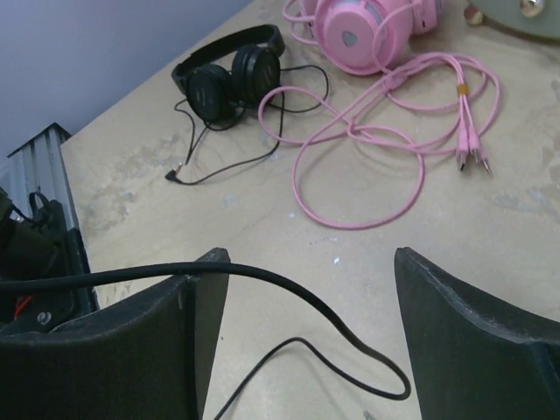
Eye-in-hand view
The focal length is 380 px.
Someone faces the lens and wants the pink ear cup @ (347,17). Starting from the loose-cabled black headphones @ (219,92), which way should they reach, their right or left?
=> Left.
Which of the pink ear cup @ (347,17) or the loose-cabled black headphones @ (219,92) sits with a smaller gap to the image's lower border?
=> The loose-cabled black headphones.
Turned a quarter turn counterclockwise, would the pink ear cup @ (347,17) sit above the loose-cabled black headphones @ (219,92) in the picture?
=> Yes.
